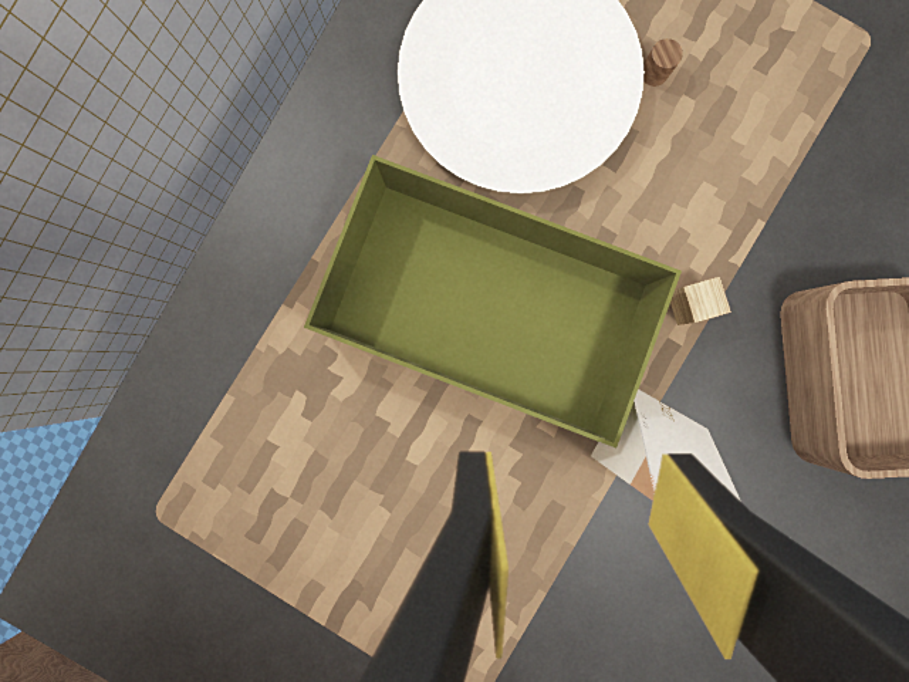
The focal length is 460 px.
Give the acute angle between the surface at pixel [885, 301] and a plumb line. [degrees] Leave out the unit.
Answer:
90
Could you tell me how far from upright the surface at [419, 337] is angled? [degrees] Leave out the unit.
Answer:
90
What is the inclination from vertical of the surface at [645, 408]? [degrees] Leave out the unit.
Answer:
28
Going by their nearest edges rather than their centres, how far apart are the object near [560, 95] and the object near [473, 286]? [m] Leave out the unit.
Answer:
0.020
